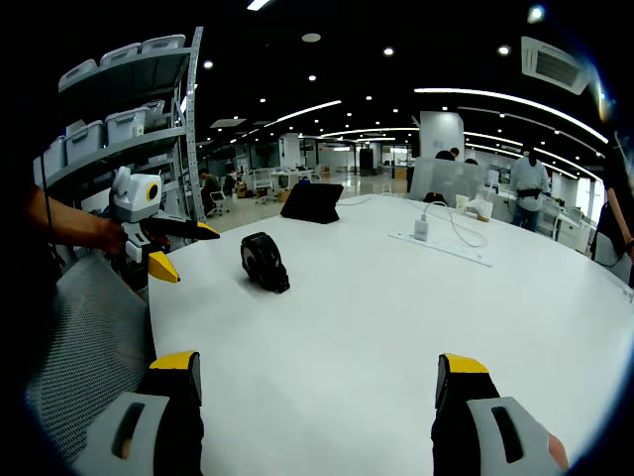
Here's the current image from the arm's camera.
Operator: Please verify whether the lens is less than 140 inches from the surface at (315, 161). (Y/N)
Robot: N
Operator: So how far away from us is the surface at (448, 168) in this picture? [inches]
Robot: about 39.4 inches
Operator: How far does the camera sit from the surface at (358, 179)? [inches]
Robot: about 193.3 inches
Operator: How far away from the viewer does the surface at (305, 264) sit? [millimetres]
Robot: about 425 millimetres
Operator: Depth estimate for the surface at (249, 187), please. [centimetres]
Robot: about 498.3 centimetres
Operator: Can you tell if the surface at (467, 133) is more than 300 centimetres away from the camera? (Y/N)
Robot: Y
